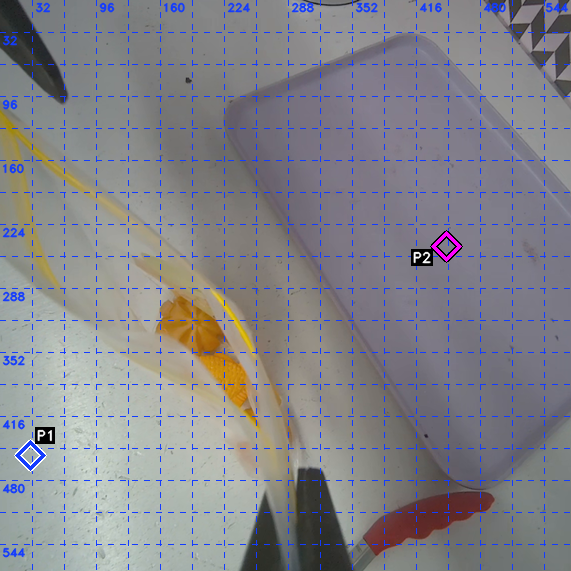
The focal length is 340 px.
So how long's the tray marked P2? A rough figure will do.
Probably 0.40 m.

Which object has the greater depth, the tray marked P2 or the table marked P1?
That's the tray.

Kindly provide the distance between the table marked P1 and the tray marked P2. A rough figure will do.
About 0.37 m.

